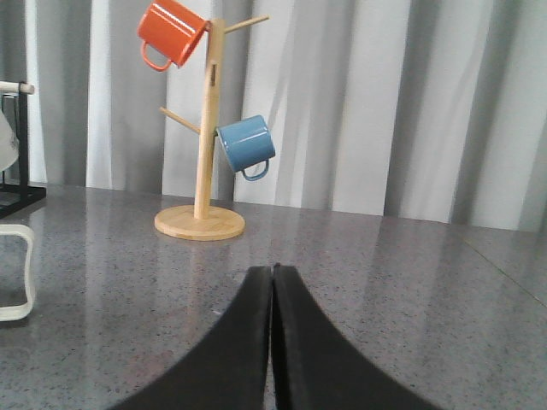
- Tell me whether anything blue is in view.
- Yes, there is a blue mug in view.
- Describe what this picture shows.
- A wooden stand holding an orange mug and a blue mug sits on a dark speckled surface in front of a pale, curtain-like backdrop, with parts of white and black objects at the left edge.
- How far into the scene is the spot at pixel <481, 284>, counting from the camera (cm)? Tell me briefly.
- Somewhere near 53.1 centimeters.
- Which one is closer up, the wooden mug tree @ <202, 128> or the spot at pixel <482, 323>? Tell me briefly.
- The spot at pixel <482, 323>, it seems.
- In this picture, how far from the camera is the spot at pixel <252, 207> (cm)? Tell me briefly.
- Somewhere near 75.3 centimeters.
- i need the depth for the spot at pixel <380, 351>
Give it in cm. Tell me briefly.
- The depth is 36.4 centimeters.
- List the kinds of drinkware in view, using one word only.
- Mugs
